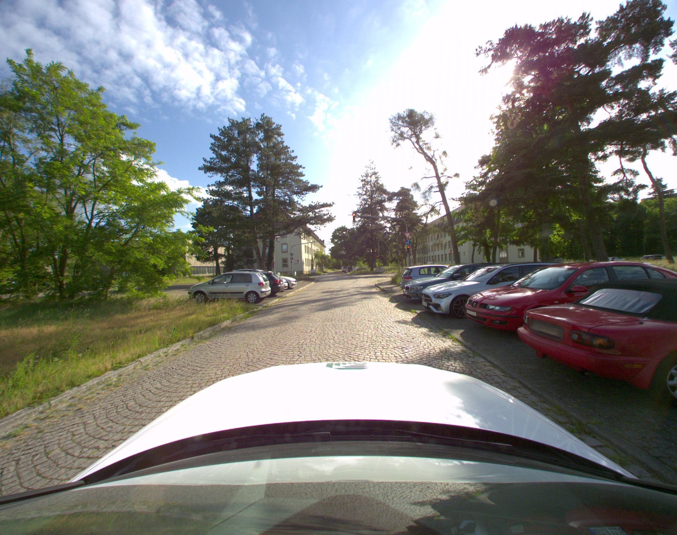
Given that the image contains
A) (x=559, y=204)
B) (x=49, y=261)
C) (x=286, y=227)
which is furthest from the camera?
(x=286, y=227)

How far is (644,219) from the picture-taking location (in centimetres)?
7213

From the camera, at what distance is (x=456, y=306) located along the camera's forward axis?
23.9 feet

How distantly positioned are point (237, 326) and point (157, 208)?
21.4 ft

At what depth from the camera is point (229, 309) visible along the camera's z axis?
9006 millimetres

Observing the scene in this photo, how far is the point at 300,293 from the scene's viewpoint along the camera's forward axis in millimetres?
16078

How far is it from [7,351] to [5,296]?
24.9 ft

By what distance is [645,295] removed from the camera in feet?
10.2

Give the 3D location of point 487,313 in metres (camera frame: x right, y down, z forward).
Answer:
(2.99, 0.97, 5.24)

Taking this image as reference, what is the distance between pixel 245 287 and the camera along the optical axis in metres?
11.9

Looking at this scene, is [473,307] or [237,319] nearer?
[473,307]

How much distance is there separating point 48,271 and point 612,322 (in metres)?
16.8

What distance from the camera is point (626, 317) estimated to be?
9.54 ft

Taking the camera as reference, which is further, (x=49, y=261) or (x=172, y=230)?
(x=172, y=230)

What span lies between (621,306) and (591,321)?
1.12m

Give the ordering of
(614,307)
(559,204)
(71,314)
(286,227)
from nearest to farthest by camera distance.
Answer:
1. (614,307)
2. (71,314)
3. (559,204)
4. (286,227)

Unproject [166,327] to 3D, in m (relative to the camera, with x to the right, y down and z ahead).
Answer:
(-4.47, 1.53, 6.41)

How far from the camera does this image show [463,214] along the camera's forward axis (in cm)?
3728

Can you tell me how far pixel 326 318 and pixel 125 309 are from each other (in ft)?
26.6

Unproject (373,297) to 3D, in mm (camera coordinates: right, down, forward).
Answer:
(1457, 1503, 12038)

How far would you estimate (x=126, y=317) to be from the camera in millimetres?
8516

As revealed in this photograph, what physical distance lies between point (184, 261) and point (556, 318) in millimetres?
14068
